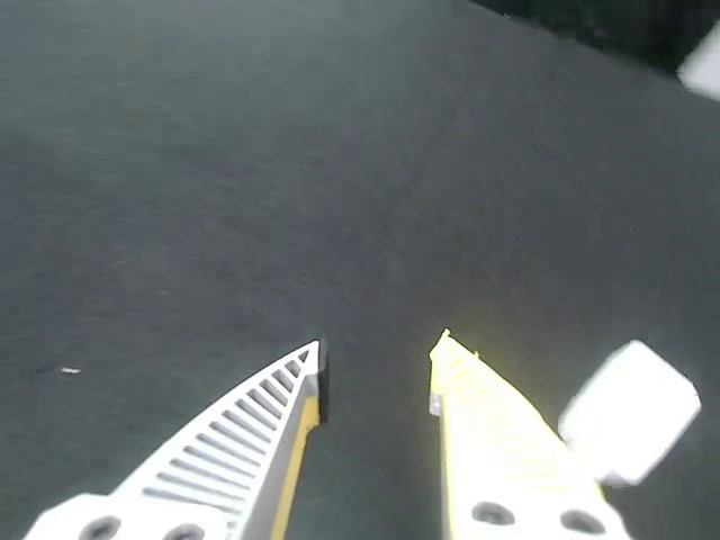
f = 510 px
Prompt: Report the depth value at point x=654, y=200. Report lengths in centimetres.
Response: Around 29.8 cm.

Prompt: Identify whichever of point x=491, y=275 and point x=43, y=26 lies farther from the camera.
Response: My answer is point x=43, y=26.

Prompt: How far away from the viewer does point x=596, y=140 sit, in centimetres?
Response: I'd say 31.7 cm.

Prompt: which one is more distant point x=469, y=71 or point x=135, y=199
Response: Point x=469, y=71 sits farther back.

